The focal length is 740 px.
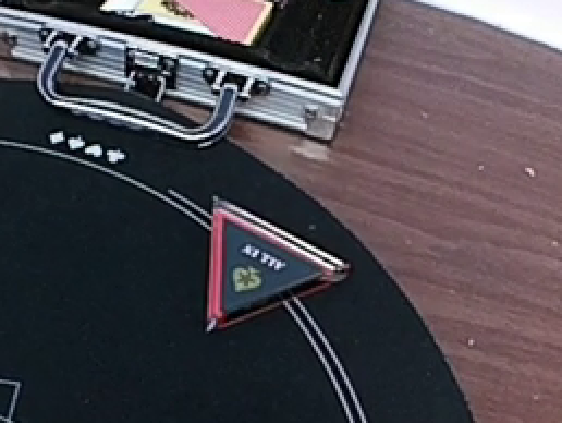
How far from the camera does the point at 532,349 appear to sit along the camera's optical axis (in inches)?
12.54

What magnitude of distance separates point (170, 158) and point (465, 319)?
0.160 meters

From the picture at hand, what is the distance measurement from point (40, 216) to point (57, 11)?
0.128 meters

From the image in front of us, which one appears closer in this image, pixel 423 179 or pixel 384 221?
pixel 384 221

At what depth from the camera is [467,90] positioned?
1.494 ft

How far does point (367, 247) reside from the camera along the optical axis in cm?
34.5

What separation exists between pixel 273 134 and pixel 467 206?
0.355 feet

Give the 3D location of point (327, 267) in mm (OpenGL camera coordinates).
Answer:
(20, -24, -318)

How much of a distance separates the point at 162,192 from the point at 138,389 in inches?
4.15

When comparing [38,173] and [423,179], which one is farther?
[423,179]

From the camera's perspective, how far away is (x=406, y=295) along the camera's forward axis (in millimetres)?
324

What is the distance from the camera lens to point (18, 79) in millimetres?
388

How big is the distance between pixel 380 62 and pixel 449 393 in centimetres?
23.7

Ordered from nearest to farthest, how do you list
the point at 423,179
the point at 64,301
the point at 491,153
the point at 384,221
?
the point at 64,301, the point at 384,221, the point at 423,179, the point at 491,153

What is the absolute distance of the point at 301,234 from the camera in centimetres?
33.8

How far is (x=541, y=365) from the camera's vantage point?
313 mm

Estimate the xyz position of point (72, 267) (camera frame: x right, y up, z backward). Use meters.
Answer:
(-0.088, -0.023, -0.306)

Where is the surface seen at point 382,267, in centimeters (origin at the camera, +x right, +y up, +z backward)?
(4.6, -2.5, -33.3)

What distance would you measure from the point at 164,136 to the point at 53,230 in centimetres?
7.9

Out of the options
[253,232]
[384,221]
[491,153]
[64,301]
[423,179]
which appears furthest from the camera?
[491,153]

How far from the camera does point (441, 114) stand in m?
0.431

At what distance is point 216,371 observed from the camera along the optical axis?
28.1cm
